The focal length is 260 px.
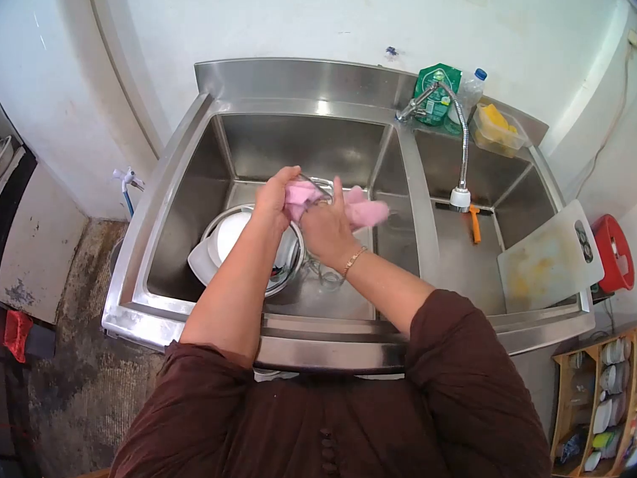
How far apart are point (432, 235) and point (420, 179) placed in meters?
0.14

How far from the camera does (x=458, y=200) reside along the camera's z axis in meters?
0.51

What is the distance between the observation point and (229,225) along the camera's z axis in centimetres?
60.0

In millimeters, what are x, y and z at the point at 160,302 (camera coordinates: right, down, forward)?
(-284, 117, 398)

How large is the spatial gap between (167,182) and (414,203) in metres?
0.53

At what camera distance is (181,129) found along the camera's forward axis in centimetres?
55.8

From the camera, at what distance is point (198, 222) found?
2.188 ft

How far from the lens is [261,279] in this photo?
35.6cm

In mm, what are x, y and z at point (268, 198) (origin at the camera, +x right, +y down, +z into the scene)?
(-76, -62, 391)

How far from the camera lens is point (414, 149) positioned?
0.58 metres

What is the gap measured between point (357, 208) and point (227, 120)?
59.9 cm

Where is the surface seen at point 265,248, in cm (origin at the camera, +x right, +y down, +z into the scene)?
(-7.7, 1.4, 37.5)

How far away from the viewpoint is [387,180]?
0.84 metres

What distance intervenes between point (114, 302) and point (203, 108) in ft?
1.79

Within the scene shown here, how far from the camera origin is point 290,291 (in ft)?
2.43

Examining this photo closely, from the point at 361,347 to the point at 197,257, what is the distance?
513mm

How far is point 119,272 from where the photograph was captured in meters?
0.38
